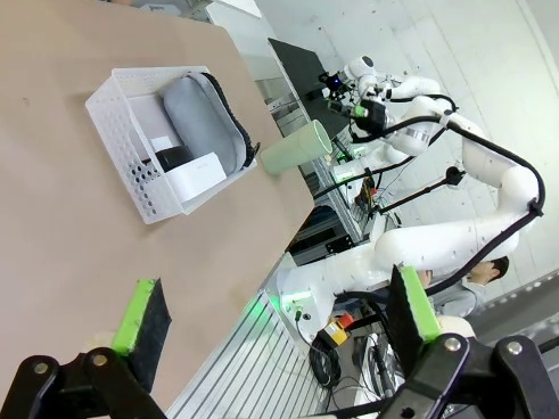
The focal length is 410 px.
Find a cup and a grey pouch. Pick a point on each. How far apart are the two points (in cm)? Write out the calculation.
Cup: at (307, 145), depth ≈ 95.3 cm
Grey pouch: at (206, 125), depth ≈ 70.1 cm
Difference in the image plane ≈ 21.3 cm
Depth difference = 95.3 - 70.1 = 25.2 cm
Distance = sqrt(difference in the image plane^2 + depth difference^2) = sqrt(21.3^2 + 25.2^2) = 33.0 cm
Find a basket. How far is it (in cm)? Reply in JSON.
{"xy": [125, 108], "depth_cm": 51.5}
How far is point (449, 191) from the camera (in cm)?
282.3
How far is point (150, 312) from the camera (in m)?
0.12
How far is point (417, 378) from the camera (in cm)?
7.7
